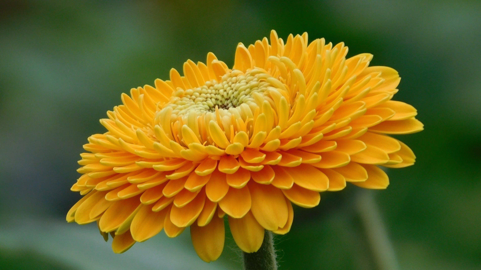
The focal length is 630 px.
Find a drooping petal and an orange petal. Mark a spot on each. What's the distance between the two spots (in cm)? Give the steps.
Drooping petal: at (268, 206), depth ≈ 15.1 cm
Orange petal: at (398, 127), depth ≈ 16.8 cm
Gap in the image plane ≈ 4.0 cm
Depth gap = 16.8 - 15.1 = 1.7 cm
Total distance = √(gap in the image plane² + depth gap²) = √(4.0² + 1.7²) = 4.3 cm
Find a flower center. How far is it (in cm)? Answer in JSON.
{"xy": [220, 93], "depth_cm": 19.8}
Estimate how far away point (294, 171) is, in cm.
15.8
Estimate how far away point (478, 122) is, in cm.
22.3
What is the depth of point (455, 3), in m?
0.250
